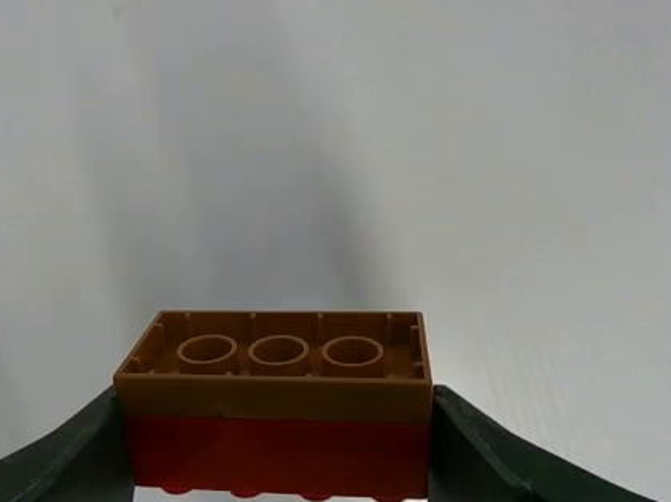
Prompt: What's the depth of the point at [627, 96] in this frame?
Response: 11.7 in

Prompt: If I'm looking through this camera, how far away is the point at [15, 126]?
Response: 11.6 in

Prompt: Judging from the image, how far is the point at [307, 92] from the point at [401, 196]?
Response: 2.6 in

Prompt: How much is the distance from the point at [627, 96] to the point at [26, 151]?
Response: 11.0 in

